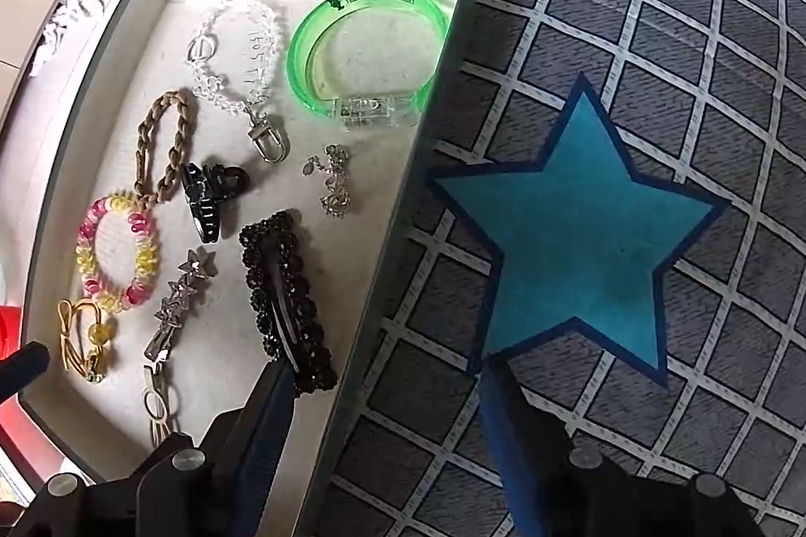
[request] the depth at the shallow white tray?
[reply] 224 mm or so.
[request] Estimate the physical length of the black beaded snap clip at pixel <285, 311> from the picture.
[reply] Looks like 78 mm.
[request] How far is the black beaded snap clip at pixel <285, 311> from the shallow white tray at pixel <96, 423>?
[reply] About 165 mm apart.
